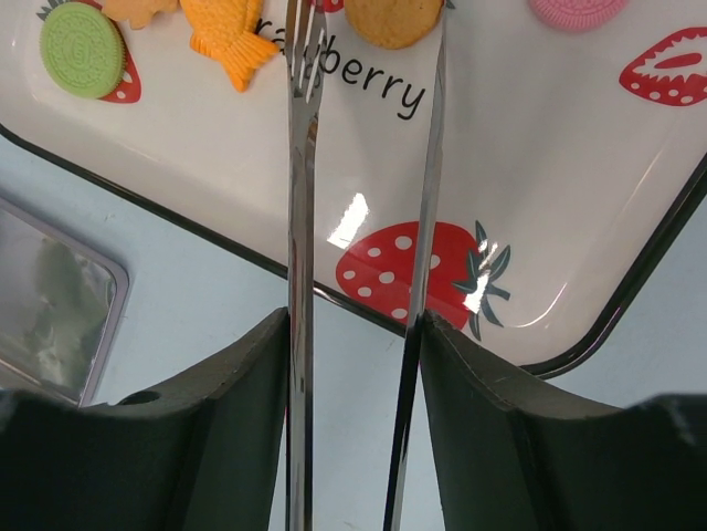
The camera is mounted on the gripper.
Can you tell me whether the round tan cookie is within 30 centimetres of the gripper's fingertips in a straight line?
yes
As seen in the frame, should the fish-shaped orange biscuit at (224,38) be carried up or down to reach the tray at (576,138)?
down
Going by the image alone, is the tray at (576,138) on the right or the left of the green disc?
right
Does forward motion of 20 centimetres put the gripper's fingertips on the near side of the point level with the fish-shaped orange biscuit?
no
Which lateral direction should the end effector move to get clear of the fish-shaped orange biscuit?
right
To get to the green disc, does the tray at (576,138) need to travel up or down in the frame?
up
